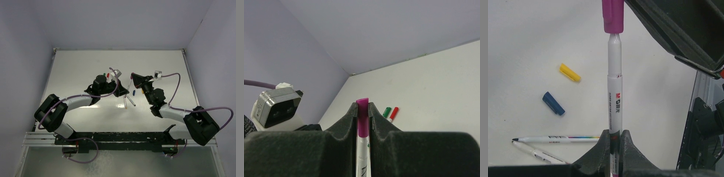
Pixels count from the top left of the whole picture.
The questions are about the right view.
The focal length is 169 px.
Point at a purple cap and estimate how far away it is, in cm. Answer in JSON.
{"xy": [613, 17], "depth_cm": 8.9}
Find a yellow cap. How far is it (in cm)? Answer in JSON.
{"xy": [569, 72], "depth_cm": 29.8}
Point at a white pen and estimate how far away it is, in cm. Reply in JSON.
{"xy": [613, 99], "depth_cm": 11.2}
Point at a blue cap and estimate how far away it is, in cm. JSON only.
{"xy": [553, 103], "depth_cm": 26.2}
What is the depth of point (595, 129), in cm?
29.7
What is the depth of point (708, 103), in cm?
55.0
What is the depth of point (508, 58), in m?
0.256
